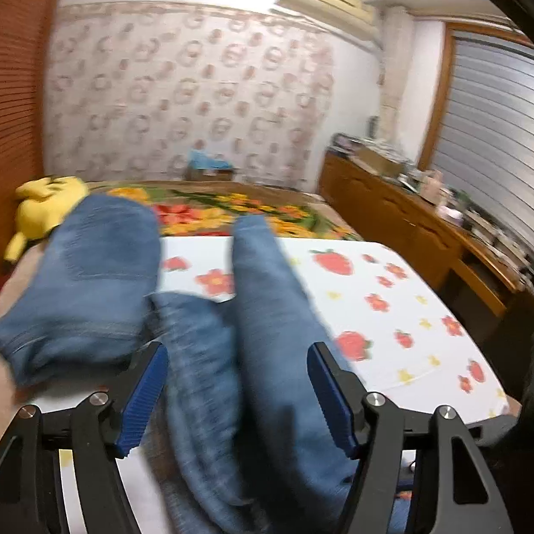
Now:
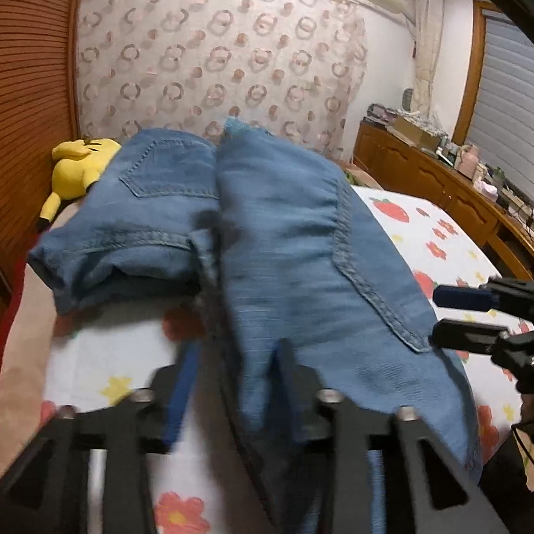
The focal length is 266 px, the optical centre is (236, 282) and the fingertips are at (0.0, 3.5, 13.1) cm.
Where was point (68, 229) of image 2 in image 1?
[16, 316]
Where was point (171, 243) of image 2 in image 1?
[98, 332]
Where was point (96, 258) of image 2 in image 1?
[40, 345]
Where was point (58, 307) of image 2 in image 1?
[15, 378]
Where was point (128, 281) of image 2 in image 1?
[66, 364]
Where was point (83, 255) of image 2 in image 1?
[28, 343]
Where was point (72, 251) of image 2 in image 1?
[20, 339]
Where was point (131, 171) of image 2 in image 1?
[74, 243]
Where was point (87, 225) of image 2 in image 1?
[31, 312]
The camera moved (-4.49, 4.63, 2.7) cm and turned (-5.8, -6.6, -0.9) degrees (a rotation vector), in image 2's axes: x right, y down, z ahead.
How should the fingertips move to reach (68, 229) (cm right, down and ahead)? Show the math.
Same point in image 1: (16, 316)
Lens distortion: too large to triangulate
Depth: about 16.0 cm
Right of the camera: about -12.1 cm
Down from the camera: about -3.8 cm
From the fingertips = (right, down, depth) - fingertips = (-12.1, -3.8, 16.0) - (0.0, 3.5, 13.1) = (-12.1, -7.3, 2.9) cm
Between the fingers? no
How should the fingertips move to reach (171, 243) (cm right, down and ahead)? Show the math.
Same point in image 1: (98, 332)
Lens distortion: too large to triangulate
Depth: about 17.3 cm
Right of the camera: about -4.4 cm
Down from the camera: about -2.7 cm
From the fingertips = (right, down, depth) - fingertips = (-4.4, -2.7, 17.3) - (0.0, 3.5, 13.1) = (-4.4, -6.2, 4.2) cm
Between the fingers? no
